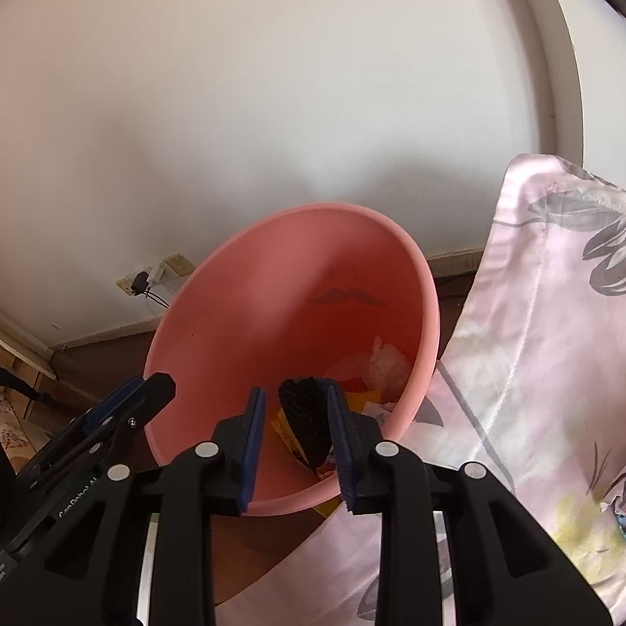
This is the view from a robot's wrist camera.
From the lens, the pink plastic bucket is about 30.5 cm away.
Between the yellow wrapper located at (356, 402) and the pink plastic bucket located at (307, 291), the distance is 13.2 cm.
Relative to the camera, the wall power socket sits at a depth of 87.9 cm.
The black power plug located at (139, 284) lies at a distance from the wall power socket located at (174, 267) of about 13.9 cm.
